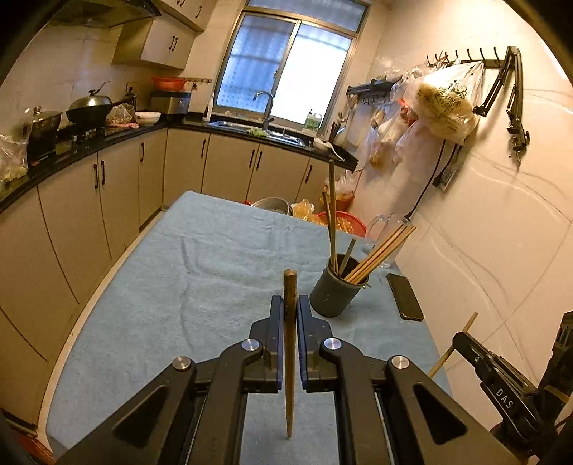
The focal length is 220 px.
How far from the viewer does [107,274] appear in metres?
1.021

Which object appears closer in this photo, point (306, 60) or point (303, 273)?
point (303, 273)

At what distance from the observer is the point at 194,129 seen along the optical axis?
1.312 meters

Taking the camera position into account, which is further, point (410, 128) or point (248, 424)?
point (410, 128)

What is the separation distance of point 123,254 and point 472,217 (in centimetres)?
180.3

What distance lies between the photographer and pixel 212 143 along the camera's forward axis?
1.374 meters

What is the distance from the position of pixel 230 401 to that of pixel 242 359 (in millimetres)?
20

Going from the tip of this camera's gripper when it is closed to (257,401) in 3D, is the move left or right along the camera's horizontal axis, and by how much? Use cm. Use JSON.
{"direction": "left", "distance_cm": 3.9}

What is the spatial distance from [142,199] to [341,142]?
65.39 inches

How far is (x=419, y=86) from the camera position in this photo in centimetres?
46.5

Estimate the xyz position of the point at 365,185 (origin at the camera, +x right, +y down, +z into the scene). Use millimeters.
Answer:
(490, -377, 1272)

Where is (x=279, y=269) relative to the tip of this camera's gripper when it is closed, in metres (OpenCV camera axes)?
(-0.015, 0.015, 0.343)

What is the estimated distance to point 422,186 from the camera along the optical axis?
727 mm

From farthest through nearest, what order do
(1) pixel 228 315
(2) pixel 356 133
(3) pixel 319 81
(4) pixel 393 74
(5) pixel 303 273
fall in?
(3) pixel 319 81 > (2) pixel 356 133 > (4) pixel 393 74 > (5) pixel 303 273 > (1) pixel 228 315

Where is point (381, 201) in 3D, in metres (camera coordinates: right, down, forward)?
(0.492, -0.228, 1.046)

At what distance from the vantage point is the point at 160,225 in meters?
0.456

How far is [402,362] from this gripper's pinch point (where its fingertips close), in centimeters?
8.0

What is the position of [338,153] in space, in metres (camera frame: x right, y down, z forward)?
(0.402, -0.720, 1.574)

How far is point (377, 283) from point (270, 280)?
0.294 meters

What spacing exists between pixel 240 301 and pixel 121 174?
1142mm

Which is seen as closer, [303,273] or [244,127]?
[303,273]

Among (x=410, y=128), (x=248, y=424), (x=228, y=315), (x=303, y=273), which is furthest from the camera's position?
(x=410, y=128)

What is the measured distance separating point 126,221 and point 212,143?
798 millimetres

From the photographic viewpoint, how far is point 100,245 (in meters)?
0.901

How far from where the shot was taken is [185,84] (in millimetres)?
1485

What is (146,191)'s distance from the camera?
51.49 inches

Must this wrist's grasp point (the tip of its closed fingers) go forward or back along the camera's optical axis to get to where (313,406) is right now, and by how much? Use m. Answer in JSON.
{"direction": "forward", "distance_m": 0.120}
